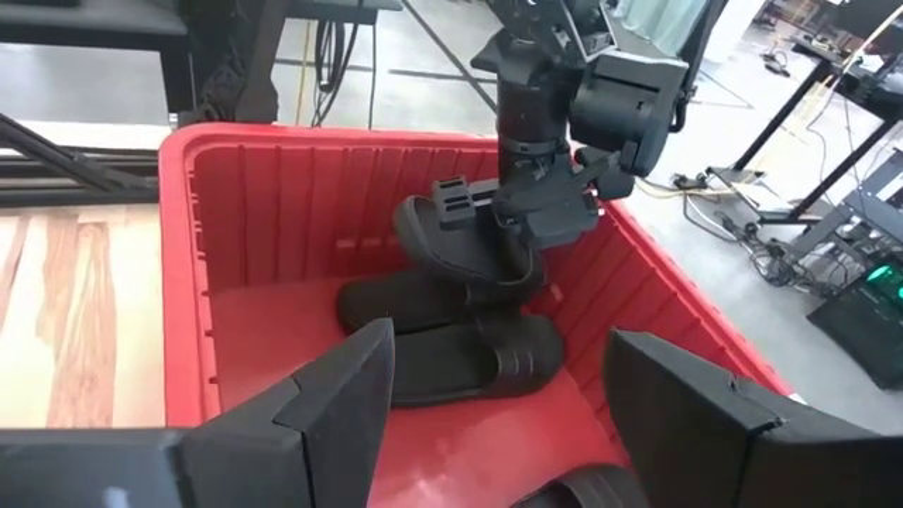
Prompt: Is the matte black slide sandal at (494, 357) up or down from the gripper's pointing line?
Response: Down.

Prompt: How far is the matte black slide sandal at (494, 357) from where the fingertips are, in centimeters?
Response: 39.8 cm.

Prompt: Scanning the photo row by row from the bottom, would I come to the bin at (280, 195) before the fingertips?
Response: No.

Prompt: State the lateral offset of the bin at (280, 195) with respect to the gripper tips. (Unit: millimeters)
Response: 181 mm left.

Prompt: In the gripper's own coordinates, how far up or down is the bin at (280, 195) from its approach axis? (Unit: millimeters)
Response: 47 mm down.

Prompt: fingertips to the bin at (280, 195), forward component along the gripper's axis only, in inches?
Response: 13.7 in.

